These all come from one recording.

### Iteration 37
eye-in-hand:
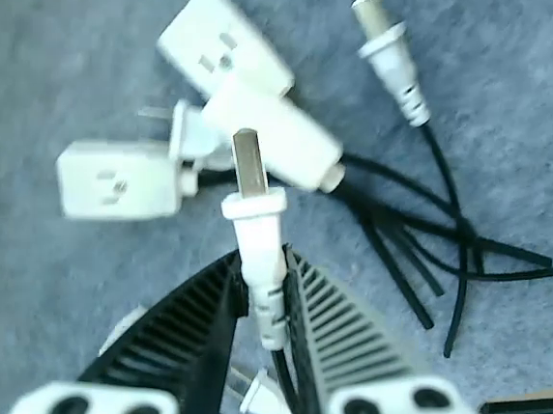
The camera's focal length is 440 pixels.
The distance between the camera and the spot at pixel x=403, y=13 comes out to 0.17 m.
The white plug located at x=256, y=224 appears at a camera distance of 0.12 m.
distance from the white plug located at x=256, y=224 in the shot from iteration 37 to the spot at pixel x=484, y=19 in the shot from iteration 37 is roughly 0.12 m

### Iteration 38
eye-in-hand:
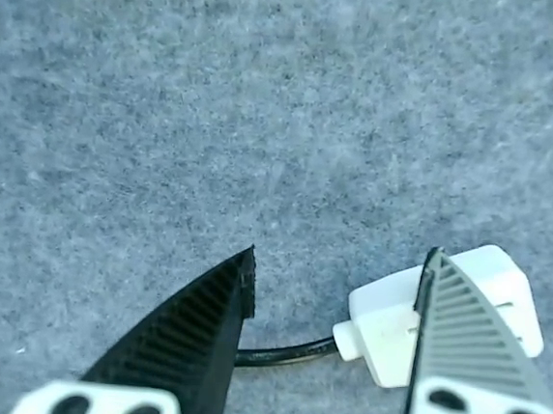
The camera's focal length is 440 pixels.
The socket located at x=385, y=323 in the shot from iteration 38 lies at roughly 0.12 m from the camera.

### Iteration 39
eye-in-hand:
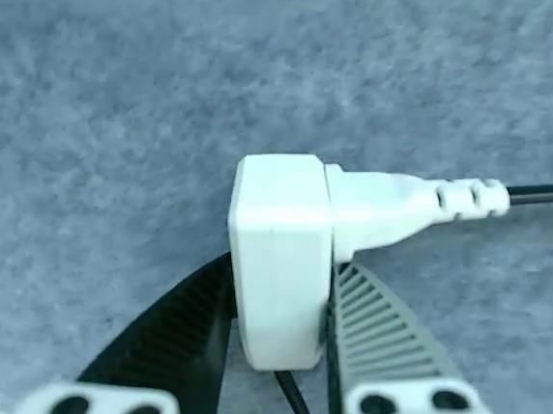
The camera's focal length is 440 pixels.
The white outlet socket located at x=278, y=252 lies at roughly 0.09 m from the camera.
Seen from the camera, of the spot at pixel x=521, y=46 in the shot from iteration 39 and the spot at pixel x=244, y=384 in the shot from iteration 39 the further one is the spot at pixel x=244, y=384 in the shot from iteration 39.

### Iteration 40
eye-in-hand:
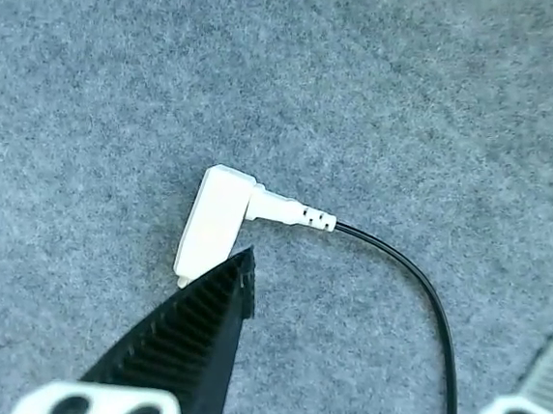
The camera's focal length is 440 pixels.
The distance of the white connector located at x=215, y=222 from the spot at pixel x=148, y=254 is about 0.05 m.
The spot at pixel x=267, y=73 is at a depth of 0.20 m.
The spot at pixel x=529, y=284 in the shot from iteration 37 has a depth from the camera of 0.21 m.
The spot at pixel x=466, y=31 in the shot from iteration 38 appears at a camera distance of 0.12 m.

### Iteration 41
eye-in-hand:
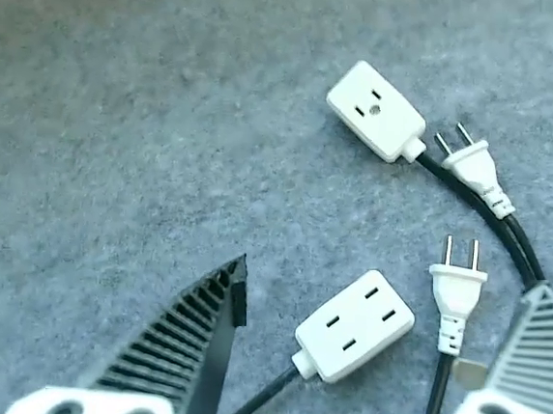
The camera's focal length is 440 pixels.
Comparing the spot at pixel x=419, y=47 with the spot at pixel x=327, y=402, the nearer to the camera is the spot at pixel x=327, y=402.
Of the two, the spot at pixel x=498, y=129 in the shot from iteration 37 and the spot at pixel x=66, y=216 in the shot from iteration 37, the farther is the spot at pixel x=66, y=216 in the shot from iteration 37.
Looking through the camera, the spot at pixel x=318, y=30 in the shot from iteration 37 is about 0.17 m away.
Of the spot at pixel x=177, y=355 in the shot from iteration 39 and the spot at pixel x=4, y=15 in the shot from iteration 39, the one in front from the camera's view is the spot at pixel x=177, y=355 in the shot from iteration 39.
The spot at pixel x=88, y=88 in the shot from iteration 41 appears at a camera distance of 0.28 m.
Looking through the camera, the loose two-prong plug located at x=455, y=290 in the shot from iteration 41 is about 0.19 m away.
